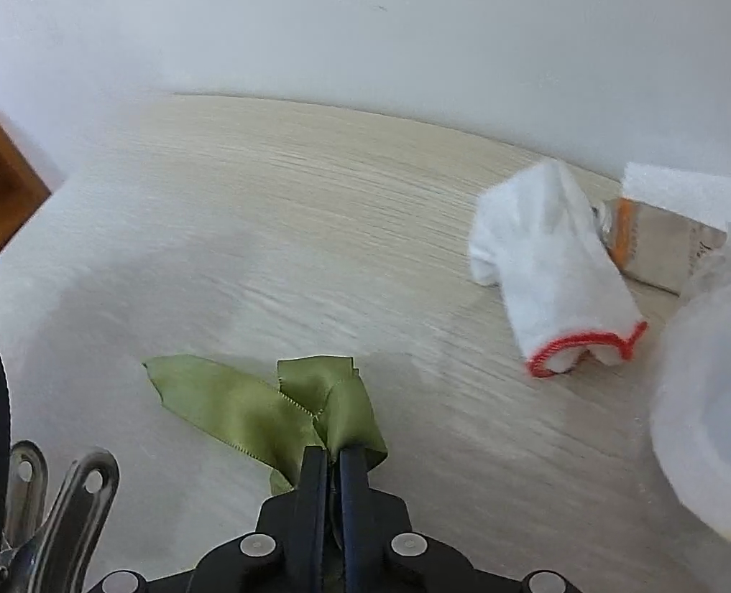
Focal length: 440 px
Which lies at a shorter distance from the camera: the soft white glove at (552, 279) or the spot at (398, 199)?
The soft white glove at (552, 279), by the look of it.
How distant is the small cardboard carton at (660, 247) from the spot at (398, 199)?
About 4.9 inches apart.
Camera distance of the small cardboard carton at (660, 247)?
It's about 6.3 inches away.
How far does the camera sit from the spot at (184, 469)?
Maybe 5.8 inches.
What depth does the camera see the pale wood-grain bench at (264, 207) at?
Looks like 8.8 inches.
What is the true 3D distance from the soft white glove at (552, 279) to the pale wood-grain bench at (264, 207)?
The distance is about 5.8 inches.
